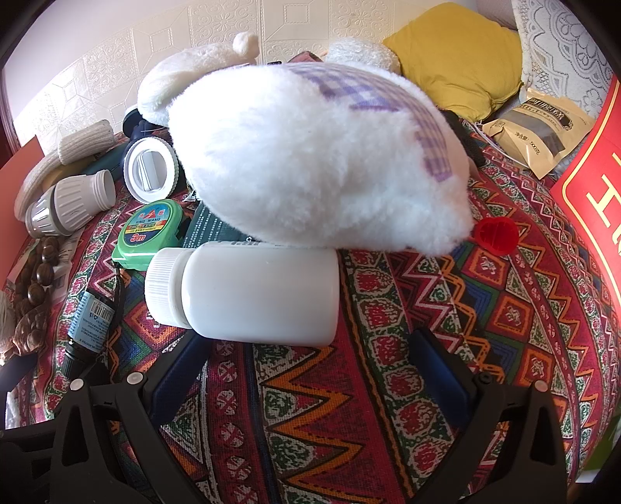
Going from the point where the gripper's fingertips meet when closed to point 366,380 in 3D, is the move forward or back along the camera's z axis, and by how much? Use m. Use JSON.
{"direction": "back", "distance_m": 0.037}

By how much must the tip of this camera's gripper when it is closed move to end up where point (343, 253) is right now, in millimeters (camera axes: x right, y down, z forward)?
(19, -38, 7)

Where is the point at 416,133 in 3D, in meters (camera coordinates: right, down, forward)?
(0.033, -0.037, 0.060)

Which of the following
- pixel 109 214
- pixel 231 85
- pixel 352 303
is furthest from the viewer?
pixel 109 214

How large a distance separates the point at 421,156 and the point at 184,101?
0.09m

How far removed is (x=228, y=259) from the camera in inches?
3.34

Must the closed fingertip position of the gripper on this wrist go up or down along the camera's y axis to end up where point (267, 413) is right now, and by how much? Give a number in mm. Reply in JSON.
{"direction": "down", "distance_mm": 29}

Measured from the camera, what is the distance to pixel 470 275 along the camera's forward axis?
12.2 centimetres

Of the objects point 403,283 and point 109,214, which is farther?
point 109,214

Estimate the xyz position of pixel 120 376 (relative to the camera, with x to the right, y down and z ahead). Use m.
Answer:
(-0.104, 0.066, 0.089)

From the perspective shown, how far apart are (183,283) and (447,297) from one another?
0.423 feet

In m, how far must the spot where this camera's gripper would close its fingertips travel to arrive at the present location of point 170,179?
0.16

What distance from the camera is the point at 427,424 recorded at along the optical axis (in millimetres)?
74

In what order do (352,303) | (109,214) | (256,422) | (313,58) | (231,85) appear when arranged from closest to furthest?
(231,85) → (256,422) → (352,303) → (109,214) → (313,58)

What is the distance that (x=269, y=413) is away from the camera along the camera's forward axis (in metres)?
0.08

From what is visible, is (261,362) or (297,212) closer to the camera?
(297,212)

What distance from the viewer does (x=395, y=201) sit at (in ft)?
0.21

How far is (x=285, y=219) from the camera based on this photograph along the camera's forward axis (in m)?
0.07

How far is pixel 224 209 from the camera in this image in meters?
0.07

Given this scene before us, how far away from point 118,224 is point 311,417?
207 millimetres

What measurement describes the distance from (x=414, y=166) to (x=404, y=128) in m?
0.01

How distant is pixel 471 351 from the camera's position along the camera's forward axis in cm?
9.3

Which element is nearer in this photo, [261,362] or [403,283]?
[261,362]

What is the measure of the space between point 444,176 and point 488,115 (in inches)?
19.70

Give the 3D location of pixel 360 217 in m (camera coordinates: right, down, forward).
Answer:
(0.015, -0.011, 0.066)

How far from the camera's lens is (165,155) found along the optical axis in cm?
16.1

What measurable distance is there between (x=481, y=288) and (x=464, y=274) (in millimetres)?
14
